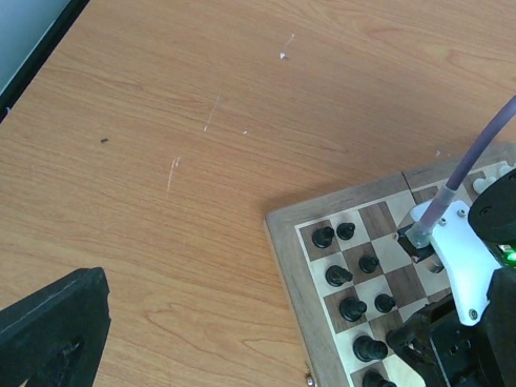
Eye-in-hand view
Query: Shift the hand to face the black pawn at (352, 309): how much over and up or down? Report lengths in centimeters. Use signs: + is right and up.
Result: (4, -19)
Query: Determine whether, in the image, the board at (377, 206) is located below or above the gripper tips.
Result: above
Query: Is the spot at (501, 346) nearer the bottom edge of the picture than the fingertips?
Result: yes
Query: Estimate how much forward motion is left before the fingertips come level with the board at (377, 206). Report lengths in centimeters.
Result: 26
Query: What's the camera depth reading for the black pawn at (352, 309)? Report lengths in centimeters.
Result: 34
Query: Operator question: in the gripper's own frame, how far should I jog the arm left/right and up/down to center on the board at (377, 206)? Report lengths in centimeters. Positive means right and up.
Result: (7, -14)
